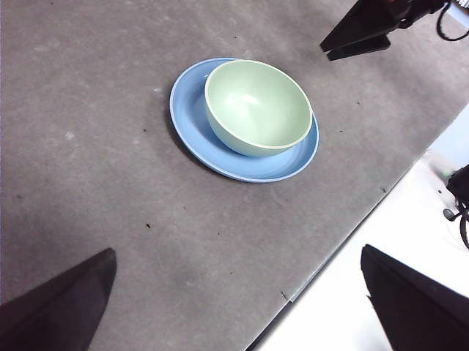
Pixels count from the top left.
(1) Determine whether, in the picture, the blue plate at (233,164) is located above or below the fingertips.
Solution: Above.
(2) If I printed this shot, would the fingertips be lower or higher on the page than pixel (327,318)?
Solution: Higher.
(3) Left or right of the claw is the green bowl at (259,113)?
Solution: Right.
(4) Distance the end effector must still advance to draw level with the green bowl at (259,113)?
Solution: 0.360m.
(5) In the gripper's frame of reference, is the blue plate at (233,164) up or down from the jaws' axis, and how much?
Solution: 0.059m down.
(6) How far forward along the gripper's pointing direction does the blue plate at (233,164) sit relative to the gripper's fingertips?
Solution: 0.281m.
